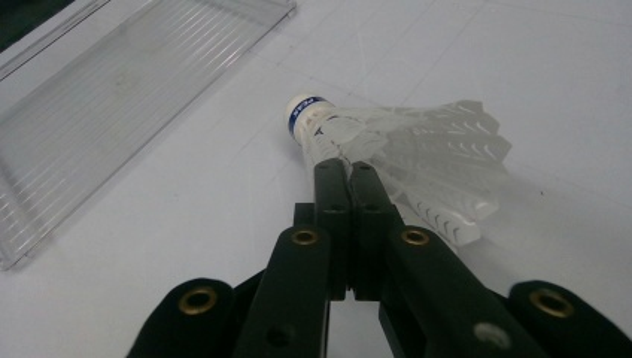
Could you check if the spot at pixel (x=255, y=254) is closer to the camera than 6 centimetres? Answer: no
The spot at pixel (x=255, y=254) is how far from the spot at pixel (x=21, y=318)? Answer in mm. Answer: 125
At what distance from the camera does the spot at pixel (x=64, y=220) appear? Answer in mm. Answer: 188
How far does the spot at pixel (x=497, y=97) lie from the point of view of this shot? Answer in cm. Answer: 16.2
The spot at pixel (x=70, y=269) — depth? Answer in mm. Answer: 169
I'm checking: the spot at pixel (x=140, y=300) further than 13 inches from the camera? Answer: no
